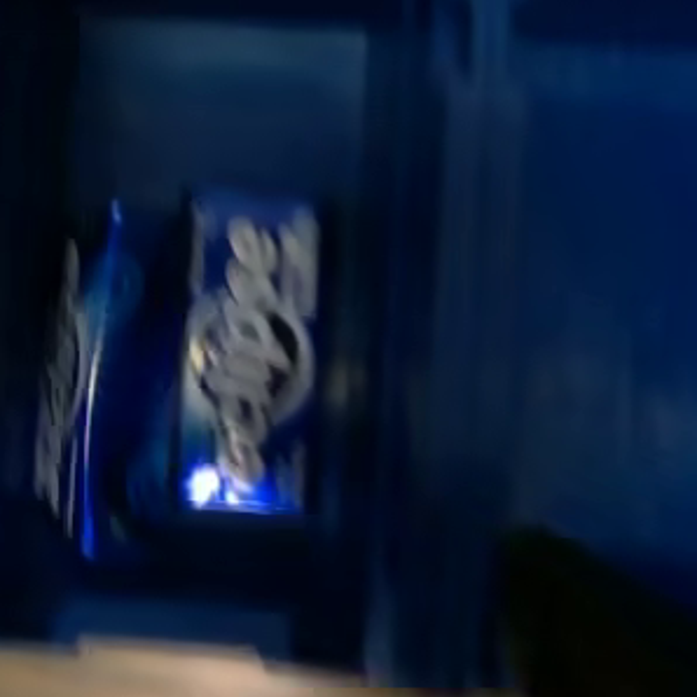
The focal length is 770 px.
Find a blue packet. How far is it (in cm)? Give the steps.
Position in the image: (246, 424)
Endpoints: (240, 511), (262, 199)
Size in the image = sqrt((262 - 240)^2 + (511 - 199)^2) = 313 px
Actual size: about 7.4 cm
Depth = focal length * actual size / size in the image = 770 * 7.4 / 313 = 18.2 cm
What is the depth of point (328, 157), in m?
0.205
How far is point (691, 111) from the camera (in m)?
0.206
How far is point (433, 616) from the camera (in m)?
0.127
